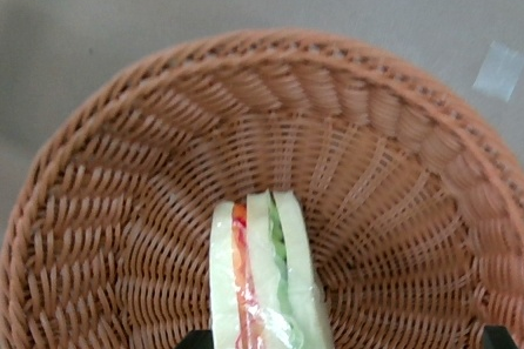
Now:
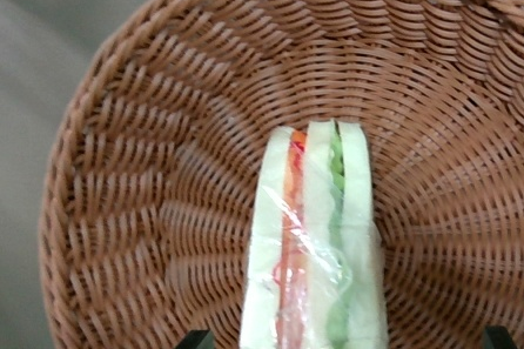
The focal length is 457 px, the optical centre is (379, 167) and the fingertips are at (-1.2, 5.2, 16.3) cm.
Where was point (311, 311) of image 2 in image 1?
out of view
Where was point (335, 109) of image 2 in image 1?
[268, 179]
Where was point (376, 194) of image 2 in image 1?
[315, 249]
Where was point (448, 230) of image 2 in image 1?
[380, 269]
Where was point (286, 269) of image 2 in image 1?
[246, 341]
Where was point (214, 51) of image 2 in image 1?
[148, 140]
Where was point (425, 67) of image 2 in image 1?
[343, 131]
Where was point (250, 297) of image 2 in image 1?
out of view
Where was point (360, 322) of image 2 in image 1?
out of view
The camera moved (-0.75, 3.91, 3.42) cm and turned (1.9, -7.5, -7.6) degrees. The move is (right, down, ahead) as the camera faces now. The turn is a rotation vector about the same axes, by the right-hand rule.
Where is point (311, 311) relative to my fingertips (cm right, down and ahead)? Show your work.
Same point in image 1: out of view, so can't triangulate
Depth by eye: about 16.2 cm
Right of the camera = (x - centre x) * depth / focal length = (311 - 379) * 16.2 / 457 = -2.4 cm
Down from the camera = (y - centre y) * depth / focal length = (311 - 167) * 16.2 / 457 = 5.1 cm
Offset = (right, down, depth) - fingertips = (-2.4, 5.1, 16.2) - (-1.2, 5.2, 16.3) = (-1.2, -0.1, -0.1) cm
Between the fingers? yes
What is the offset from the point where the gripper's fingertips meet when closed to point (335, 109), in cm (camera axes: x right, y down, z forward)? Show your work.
Same point in image 1: (268, 179)
Lens distortion: small
With the camera's turn undone = (268, 179) rotated by (-1.9, 7.5, 7.6) degrees = (328, 183)
Shift in y = 183 - 109 = 74 px
Pixels from centre = 183 - 167 = 16 px
Depth = (focal length * move down - pixels from centre * move ahead) / shift = (457 * 3.91 - 16 * 3.42) / 74 = (1786.87 - 54.72) / 74 = 1732.15 / 74 = 23.4 cm
Right of the camera = (x - centre x) * depth / focal length = (335 - 379) * 23.4 / 457 = -2.3 cm
Down from the camera = (y - centre y) * depth / focal length = (109 - 167) * 23.4 / 457 = -3.0 cm
Offset = (right, down, depth) - fingertips = (-2.3, -3.0, 23.4) - (-1.2, 5.2, 16.3) = (-1.1, -8.2, 7.1) cm
Between the fingers? no
